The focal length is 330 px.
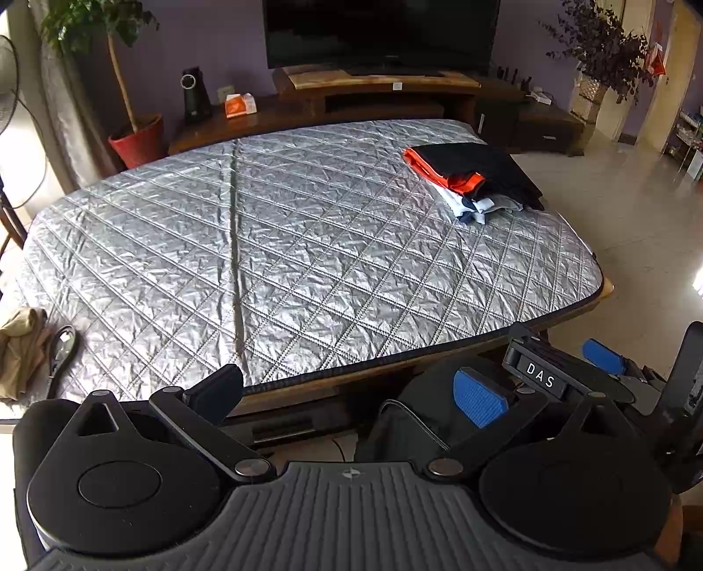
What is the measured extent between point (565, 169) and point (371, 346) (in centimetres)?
181.6

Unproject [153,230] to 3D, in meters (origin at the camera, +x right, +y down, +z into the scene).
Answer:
(-0.367, -0.120, 0.527)

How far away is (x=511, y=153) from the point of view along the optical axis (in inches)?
59.50

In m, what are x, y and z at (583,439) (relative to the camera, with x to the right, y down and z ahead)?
(0.056, 0.035, 0.059)

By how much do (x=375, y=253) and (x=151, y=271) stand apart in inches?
14.27

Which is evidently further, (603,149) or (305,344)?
(603,149)

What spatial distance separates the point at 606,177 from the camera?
5.001 ft

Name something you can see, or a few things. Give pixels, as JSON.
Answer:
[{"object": "tan garment", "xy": [20, 347]}]

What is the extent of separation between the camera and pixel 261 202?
56.6 centimetres

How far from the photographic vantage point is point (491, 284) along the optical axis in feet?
1.491

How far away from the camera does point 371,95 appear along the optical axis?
1.203 meters

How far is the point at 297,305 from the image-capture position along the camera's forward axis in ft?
1.406

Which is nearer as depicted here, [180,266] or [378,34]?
[180,266]

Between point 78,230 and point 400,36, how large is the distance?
1.349 m

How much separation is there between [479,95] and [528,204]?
99.4 cm

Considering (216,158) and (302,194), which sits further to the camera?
(216,158)

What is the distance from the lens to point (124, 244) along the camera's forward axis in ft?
1.658

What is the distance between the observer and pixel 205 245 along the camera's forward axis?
49.9cm
